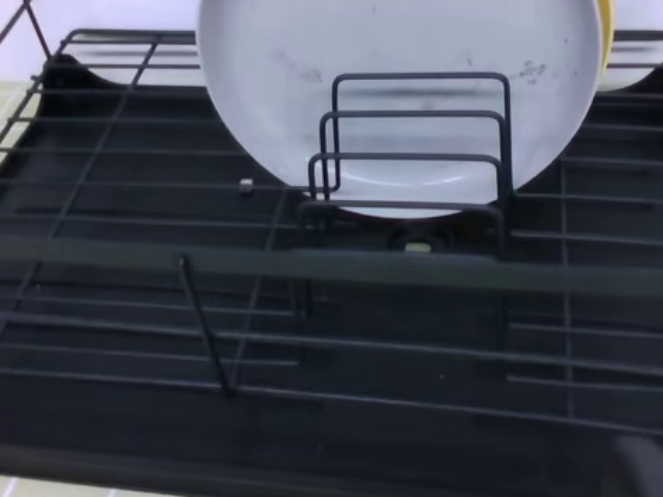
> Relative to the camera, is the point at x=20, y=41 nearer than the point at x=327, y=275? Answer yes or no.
no
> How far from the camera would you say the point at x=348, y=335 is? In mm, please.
399 mm
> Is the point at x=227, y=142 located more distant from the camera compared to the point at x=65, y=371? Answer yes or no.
yes
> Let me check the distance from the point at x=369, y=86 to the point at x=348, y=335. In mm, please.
118 mm
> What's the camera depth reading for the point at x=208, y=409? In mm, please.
377 mm
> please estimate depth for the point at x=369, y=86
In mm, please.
406 mm
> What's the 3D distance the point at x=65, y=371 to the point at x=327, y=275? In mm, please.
177 mm
